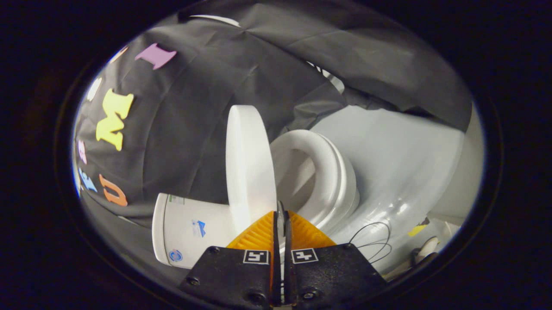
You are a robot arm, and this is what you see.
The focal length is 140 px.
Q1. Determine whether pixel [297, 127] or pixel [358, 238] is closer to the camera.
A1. Pixel [358, 238].

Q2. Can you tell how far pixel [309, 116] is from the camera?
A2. ~81.4cm.

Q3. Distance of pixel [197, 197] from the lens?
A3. ~78.4cm.

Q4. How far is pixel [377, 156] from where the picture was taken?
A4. ~47.2cm.

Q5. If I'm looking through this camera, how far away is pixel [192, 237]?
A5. ~20.0cm.

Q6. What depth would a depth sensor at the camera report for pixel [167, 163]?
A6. ~60.8cm.

